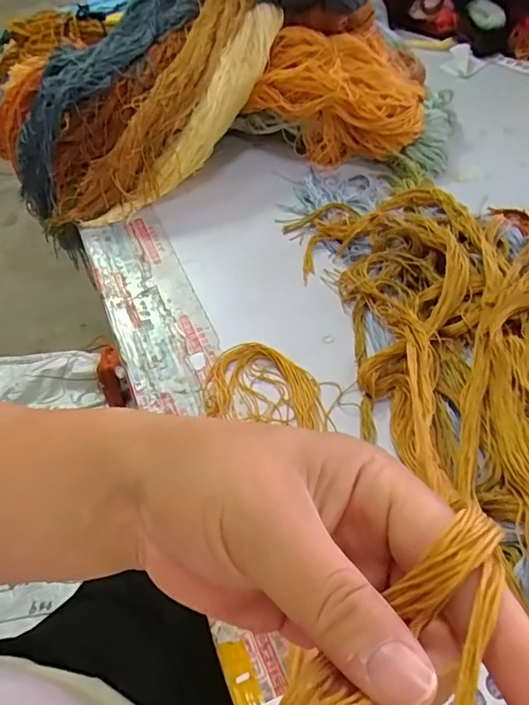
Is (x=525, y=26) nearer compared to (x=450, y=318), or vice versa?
(x=450, y=318)

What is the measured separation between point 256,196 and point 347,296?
0.184 metres

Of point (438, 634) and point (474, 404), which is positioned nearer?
point (438, 634)

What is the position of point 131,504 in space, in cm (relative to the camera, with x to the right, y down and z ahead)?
(-4.7, 5.3, 18.3)

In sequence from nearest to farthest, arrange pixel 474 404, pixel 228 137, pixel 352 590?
1. pixel 352 590
2. pixel 474 404
3. pixel 228 137

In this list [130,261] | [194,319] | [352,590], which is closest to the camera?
[352,590]

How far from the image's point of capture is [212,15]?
553mm

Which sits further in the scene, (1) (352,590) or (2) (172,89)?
(2) (172,89)

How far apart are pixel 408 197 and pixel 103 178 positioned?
315mm

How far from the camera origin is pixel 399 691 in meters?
0.121

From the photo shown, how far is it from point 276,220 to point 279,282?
9.3cm

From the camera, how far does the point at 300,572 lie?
0.136 m

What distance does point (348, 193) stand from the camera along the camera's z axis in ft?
1.861

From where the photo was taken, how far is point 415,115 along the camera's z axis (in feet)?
1.861

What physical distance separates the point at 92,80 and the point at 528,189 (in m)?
0.480

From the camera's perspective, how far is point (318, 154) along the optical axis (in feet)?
1.966

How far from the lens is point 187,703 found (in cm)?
36.4

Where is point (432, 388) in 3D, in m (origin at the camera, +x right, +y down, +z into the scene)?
(0.125, 0.027, 0.388)

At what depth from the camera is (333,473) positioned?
16.3 centimetres

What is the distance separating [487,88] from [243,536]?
74.5 cm

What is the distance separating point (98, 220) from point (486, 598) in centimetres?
52.8

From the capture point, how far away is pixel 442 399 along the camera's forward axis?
39.2 centimetres

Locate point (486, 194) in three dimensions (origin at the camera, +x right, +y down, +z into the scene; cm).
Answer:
(23.9, -17.0, 56.2)
